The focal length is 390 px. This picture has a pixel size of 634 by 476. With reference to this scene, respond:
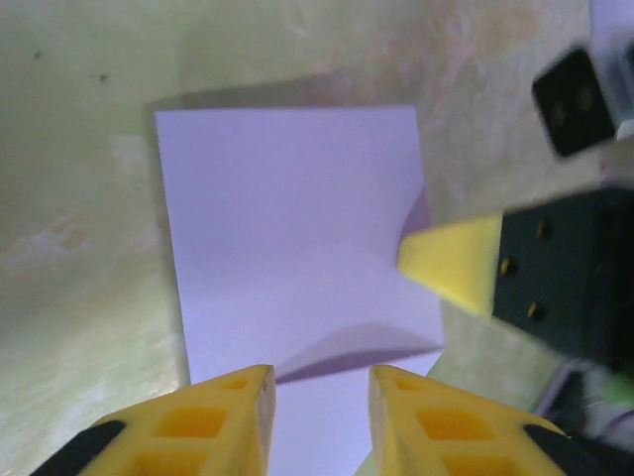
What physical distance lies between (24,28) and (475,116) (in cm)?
25.5

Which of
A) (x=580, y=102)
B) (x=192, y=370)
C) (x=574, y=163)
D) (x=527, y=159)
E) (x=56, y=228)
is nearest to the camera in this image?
(x=56, y=228)

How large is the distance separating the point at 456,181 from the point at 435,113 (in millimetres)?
47

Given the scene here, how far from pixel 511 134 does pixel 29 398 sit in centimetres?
33.6

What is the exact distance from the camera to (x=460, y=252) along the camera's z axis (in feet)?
0.465

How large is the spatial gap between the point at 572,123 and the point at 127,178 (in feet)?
0.598

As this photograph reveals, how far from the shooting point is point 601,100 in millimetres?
153

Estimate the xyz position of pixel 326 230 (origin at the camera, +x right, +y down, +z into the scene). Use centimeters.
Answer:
(0.4, -0.3, 15.4)

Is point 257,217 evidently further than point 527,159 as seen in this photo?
No

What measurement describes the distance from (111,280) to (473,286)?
123mm

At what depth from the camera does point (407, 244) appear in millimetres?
159

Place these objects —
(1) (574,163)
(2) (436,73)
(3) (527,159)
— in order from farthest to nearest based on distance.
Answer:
1. (1) (574,163)
2. (3) (527,159)
3. (2) (436,73)

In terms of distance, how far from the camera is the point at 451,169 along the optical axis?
25.3 cm

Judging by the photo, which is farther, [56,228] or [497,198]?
[497,198]

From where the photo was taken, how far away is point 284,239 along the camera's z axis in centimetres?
14.8

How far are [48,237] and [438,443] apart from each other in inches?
4.60

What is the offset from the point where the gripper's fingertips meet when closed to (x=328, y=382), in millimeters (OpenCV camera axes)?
(3, 27, 57)

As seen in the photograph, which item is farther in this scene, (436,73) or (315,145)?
(436,73)

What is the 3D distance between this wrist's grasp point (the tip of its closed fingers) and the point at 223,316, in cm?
5.7

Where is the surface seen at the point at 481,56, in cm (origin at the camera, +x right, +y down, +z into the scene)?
(11.8, -13.0, 27.7)

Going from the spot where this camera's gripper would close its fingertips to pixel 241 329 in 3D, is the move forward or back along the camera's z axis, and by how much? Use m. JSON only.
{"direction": "forward", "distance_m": 0.047}

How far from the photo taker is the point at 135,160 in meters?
0.129

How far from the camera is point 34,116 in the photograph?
4.38 inches

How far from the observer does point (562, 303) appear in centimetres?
12.8

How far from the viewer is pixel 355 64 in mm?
195

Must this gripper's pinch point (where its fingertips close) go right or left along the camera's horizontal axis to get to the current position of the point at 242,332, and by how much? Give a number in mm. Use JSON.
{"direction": "left", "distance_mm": 29}

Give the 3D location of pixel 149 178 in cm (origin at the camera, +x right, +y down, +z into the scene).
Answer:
(-5.7, -2.0, 13.2)
